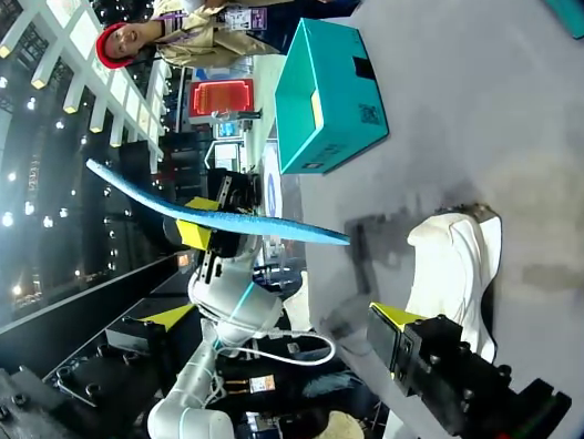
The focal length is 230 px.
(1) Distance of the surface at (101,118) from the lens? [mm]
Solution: 4637mm
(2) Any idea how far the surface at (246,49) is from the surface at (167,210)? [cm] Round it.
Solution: 97cm
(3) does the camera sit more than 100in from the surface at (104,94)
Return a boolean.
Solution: True
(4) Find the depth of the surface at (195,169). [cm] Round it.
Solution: 712cm
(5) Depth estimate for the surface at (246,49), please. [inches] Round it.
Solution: 32in
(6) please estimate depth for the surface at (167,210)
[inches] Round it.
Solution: 6in
